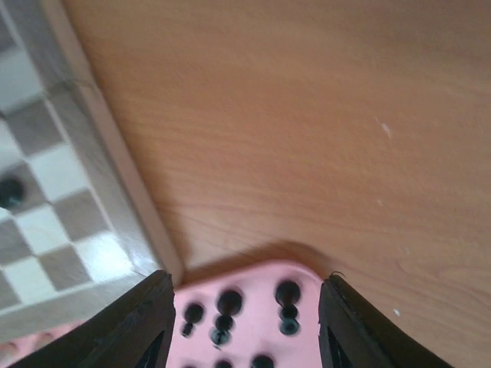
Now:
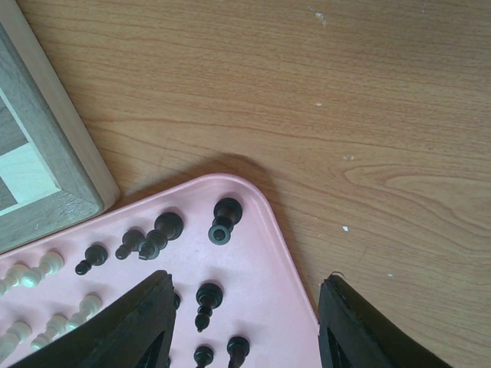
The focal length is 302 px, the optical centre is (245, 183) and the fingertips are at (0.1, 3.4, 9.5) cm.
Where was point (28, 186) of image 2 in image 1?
[104, 267]
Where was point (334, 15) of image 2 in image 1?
[399, 127]
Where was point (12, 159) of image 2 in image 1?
[92, 242]
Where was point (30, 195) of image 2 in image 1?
[104, 275]
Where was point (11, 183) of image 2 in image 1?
[89, 263]
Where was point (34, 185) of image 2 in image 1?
[110, 266]
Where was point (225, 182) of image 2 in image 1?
[285, 267]
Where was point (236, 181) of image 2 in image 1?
[296, 267]
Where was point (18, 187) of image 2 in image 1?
[95, 267]
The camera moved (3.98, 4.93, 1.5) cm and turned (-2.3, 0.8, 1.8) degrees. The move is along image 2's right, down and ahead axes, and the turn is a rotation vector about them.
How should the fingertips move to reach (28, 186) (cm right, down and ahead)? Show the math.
Same point in image 1: (104, 267)
Lens distortion: small
Without the rotation = (104, 267) rotated by (2.3, -0.8, -1.8) degrees = (103, 259)
Disparity in x = 103 - 28 = 75 px
Pixels from centre = 103 - 245 = -142 px
Depth = (focal length · move right - pixels from centre · move ahead) / disparity = (302 · 3.98 - (-142) · 1.5) / 75 = (1201.96 - (-213)) / 75 = 1414.96 / 75 = 18.9 cm
Right of the camera ≈ -13.8 cm
Down from the camera ≈ 0.2 cm
Offset = (right, down, depth) - fingertips = (-13.8, 0.2, 18.9) - (0.1, 3.4, 9.5) = (-13.9, -3.2, 9.4) cm
Is that point where the fingertips would close? no
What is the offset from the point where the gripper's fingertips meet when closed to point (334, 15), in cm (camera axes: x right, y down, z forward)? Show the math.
Same point in image 1: (399, 127)
Lens distortion: small
Without the rotation = (399, 127) rotated by (2.3, -0.8, -1.8) degrees = (393, 110)
Disparity in y = 110 - 15 = 95 px
Pixels from centre = 110 - 183 = -73 px
Depth = (focal length · move down - pixels from centre · move ahead) / disparity = (302 · 4.93 - (-73) · 1.5) / 95 = (1488.86 - (-109.5)) / 95 = 1598.36 / 95 = 16.8 cm
Right of the camera ≈ 5.0 cm
Down from the camera ≈ -9.5 cm
Offset = (right, down, depth) - fingertips = (5.0, -9.5, 16.8) - (0.1, 3.4, 9.5) = (4.9, -12.9, 7.3) cm
Is that point where the fingertips would close? no
